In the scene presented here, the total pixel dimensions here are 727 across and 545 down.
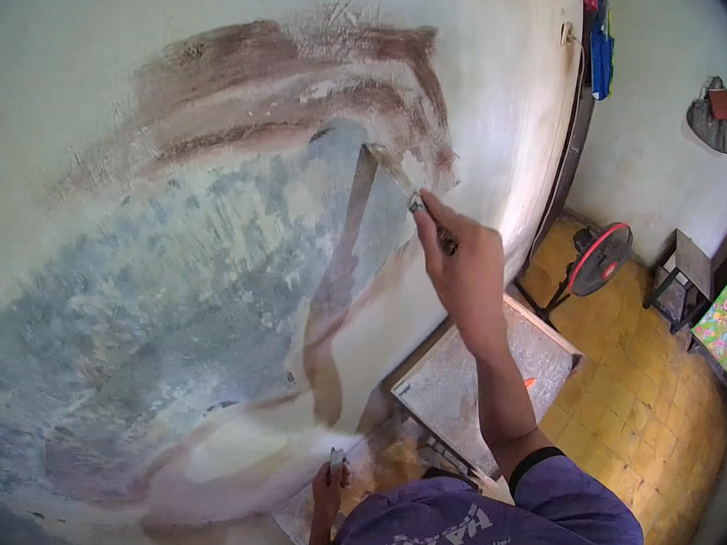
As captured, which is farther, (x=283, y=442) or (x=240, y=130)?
(x=283, y=442)

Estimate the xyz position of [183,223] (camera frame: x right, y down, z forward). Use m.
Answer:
(-0.156, -0.043, 0.222)

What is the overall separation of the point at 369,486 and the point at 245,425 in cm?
113.4

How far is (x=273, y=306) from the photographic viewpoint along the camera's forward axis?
366mm

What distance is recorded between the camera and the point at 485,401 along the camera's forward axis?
1.063 ft

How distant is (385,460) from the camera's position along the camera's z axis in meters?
1.310

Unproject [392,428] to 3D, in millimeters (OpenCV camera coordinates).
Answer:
(157, 801, 1376)

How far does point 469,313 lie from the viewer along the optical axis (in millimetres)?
257

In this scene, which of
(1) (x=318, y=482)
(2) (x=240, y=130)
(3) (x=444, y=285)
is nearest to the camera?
(2) (x=240, y=130)

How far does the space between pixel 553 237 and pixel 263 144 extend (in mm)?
2377

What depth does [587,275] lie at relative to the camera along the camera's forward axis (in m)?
1.038

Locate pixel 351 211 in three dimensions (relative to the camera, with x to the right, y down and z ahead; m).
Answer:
(-0.016, -0.078, 0.373)

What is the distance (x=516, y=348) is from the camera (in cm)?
88.2

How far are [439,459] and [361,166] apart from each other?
1.396 meters

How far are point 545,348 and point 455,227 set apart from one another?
0.845 meters

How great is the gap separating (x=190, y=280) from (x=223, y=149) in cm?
13.1

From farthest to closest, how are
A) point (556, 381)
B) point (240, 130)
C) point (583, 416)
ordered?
point (583, 416) → point (556, 381) → point (240, 130)

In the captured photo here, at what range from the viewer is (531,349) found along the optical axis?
86.8 centimetres

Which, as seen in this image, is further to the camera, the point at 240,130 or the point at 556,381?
the point at 556,381

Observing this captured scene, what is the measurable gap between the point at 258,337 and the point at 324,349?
18.1 cm

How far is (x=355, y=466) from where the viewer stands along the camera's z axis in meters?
1.299

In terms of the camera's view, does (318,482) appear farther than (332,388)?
No

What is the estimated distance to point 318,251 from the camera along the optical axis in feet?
1.226
